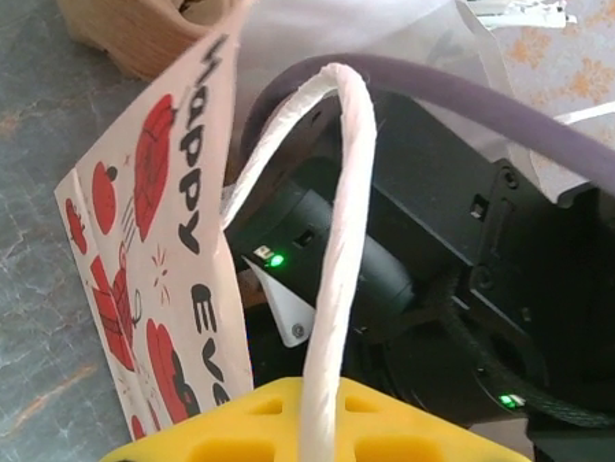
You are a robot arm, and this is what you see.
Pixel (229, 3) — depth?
around 35 centimeters
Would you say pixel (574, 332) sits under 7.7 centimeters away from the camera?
no
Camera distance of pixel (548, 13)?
around 46 centimeters
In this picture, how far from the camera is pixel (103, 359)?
around 36 centimeters
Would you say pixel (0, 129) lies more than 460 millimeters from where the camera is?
no
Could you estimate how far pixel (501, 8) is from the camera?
around 46 centimeters
